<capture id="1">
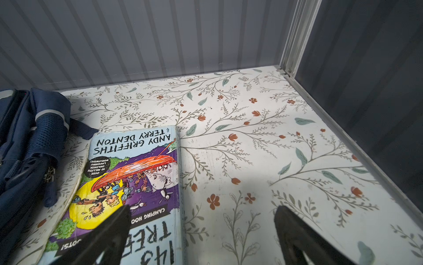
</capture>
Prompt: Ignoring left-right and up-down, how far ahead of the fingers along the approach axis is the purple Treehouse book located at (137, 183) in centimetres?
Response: Looks like 7.6 centimeters.

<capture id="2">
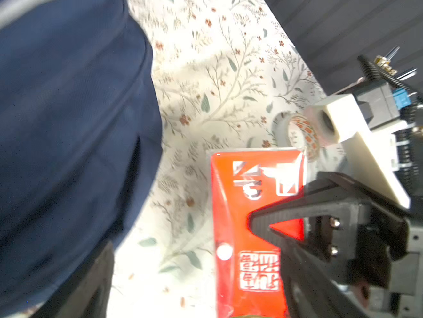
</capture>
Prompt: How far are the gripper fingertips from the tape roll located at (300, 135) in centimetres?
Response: roughly 39.0 centimeters

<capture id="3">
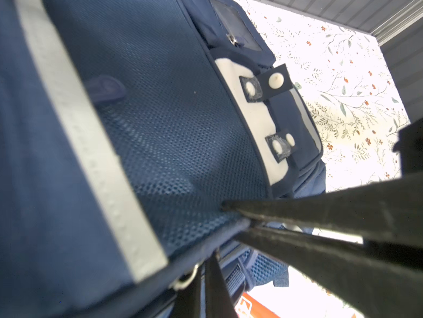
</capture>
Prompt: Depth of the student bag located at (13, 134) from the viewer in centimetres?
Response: It's about 5.3 centimeters away.

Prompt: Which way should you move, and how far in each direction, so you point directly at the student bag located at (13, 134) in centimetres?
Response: It needs 5.4 centimeters to the left and 6.9 centimeters up.

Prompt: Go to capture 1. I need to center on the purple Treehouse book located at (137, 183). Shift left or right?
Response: left

